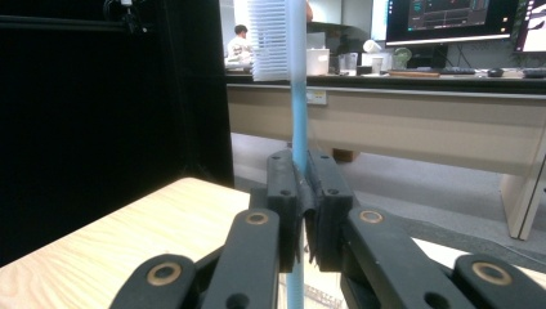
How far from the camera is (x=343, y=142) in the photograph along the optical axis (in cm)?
164.1

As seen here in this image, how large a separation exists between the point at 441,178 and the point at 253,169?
4.411 ft

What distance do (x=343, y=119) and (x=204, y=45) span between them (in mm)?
834

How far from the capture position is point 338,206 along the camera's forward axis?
0.08 metres

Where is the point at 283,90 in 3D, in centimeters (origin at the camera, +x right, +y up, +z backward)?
(7.2, 39.5, -170.9)

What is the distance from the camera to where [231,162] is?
4.899 ft

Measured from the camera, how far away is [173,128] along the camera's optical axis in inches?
59.90

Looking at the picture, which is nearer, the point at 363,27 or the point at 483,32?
the point at 483,32

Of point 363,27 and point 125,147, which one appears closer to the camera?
point 125,147

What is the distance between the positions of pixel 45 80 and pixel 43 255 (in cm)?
87.4

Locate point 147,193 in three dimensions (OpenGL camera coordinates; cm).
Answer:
(-64.9, -20.0, -145.2)

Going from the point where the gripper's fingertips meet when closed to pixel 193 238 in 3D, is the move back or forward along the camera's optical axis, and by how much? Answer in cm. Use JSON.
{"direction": "forward", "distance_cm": 33.0}

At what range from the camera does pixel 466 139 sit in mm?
1268

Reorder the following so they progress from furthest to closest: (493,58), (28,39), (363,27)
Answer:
(363,27)
(493,58)
(28,39)

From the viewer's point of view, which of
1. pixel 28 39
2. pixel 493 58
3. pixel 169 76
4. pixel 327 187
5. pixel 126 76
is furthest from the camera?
pixel 493 58

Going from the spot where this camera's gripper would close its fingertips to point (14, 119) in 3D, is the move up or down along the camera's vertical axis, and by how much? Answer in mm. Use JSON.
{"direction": "up", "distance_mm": 134}

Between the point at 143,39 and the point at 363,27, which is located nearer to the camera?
the point at 143,39

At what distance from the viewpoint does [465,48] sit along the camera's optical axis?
169.0 cm

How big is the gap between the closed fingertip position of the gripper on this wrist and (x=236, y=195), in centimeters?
46.9

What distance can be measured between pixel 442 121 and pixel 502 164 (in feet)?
1.01

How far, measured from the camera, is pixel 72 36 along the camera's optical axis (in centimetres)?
106.9

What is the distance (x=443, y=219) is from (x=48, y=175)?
183.3cm

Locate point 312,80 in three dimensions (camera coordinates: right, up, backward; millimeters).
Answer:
(158, 294, -1097)

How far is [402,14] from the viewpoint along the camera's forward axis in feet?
5.24

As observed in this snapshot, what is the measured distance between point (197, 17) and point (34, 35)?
614 mm

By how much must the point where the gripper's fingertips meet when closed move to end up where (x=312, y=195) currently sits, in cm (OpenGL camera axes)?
(0.4, -0.4, 2.4)

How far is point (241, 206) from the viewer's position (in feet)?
1.72
